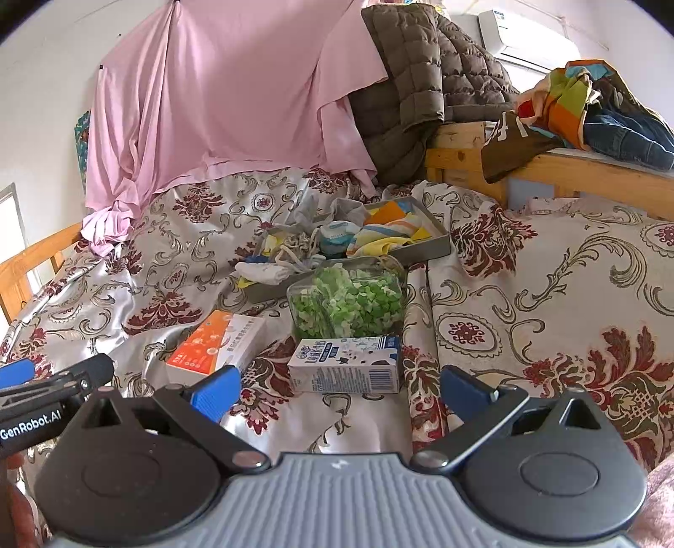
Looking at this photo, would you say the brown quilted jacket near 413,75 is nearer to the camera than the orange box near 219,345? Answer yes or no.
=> No.
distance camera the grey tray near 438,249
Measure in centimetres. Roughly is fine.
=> 49
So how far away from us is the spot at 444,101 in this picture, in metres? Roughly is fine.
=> 0.74
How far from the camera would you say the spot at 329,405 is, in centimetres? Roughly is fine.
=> 30
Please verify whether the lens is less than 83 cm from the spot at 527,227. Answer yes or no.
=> Yes.
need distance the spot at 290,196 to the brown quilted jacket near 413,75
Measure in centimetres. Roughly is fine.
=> 48
